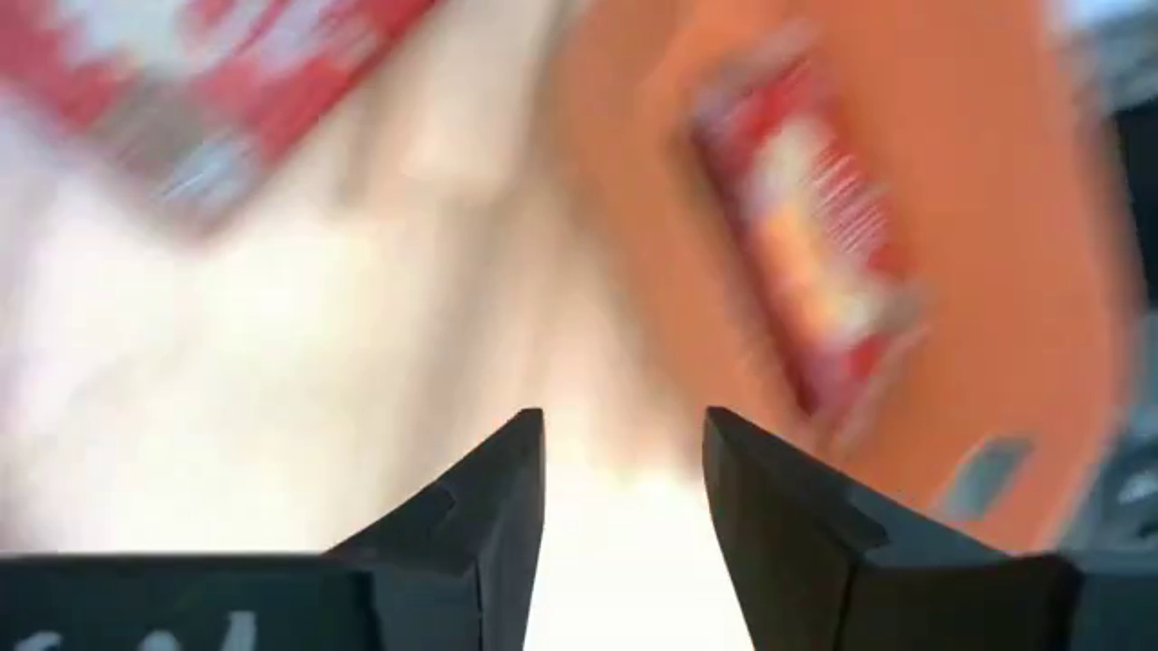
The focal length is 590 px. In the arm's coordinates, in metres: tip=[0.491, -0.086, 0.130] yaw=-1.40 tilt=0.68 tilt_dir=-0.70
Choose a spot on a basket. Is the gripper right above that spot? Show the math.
Basket: pixel (1014, 216)
Going straight down, the gripper lands at: (422, 393)
Error right in the picture ≈ 0.256 m
Error up in the picture ≈ 0.082 m
Picture right, in the arm's axes = (cos(yaw), sin(yaw)) = (cos(-1.40), sin(-1.40)) = (0.170, -0.985)
Picture up, in the arm's axes = (-sin(yaw), cos(yaw)) = (0.985, 0.170)
Move = error right × picture right + error up × picture up = 0.256 × (0.170, -0.985) + 0.082 × (0.985, 0.170) = (0.124, -0.238) m
Target = tip + move = (0.491, -0.086) + (0.124, -0.238) = (0.615, -0.324) m
Length of the move = √(0.124² + (-0.238)²) = 0.268 m
Lined up (within 0.02 m)? 0.268 ≥ 0.02, so no
